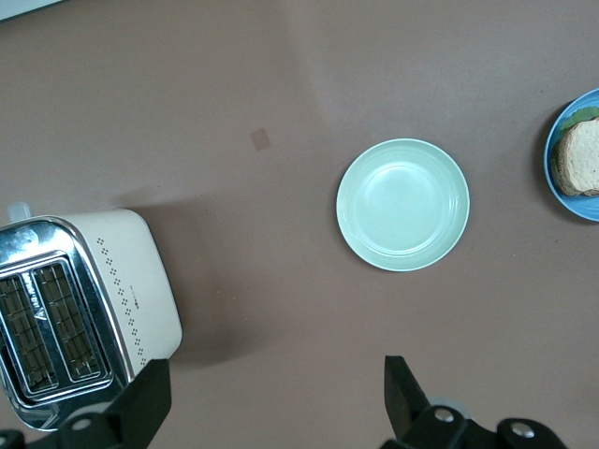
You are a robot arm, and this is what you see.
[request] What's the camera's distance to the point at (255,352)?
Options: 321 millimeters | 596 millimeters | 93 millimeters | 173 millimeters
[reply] 596 millimeters
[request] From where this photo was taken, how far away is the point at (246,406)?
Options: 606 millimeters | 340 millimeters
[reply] 606 millimeters
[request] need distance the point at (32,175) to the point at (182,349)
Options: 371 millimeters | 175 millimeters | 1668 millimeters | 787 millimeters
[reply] 371 millimeters
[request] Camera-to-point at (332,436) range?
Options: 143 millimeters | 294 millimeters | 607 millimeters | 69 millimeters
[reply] 607 millimeters
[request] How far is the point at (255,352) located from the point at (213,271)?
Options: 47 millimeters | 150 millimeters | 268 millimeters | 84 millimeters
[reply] 150 millimeters
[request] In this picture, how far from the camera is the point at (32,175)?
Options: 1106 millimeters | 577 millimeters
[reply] 577 millimeters
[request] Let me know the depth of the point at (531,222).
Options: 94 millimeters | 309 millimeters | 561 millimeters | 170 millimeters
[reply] 561 millimeters
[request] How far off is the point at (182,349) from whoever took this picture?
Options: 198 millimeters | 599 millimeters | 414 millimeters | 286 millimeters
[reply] 599 millimeters
